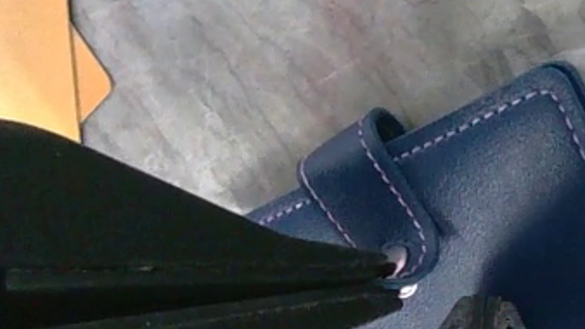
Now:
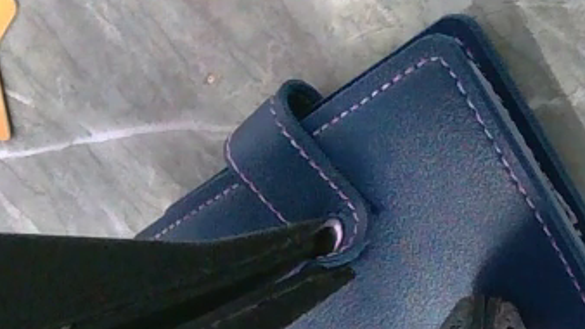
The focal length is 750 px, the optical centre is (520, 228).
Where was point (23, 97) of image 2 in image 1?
hidden
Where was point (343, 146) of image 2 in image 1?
moved
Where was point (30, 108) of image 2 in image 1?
hidden
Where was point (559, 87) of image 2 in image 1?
out of view
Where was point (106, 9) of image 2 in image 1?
[209, 96]
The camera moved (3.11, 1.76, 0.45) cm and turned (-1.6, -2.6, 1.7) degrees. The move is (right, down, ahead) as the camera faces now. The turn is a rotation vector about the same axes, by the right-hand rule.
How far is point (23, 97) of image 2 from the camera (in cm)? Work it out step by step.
In image 1: hidden, so can't triangulate
Depth: about 20.0 cm
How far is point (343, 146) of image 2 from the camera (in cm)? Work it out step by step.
In image 1: it moved, so can't triangulate
Depth: about 14.6 cm
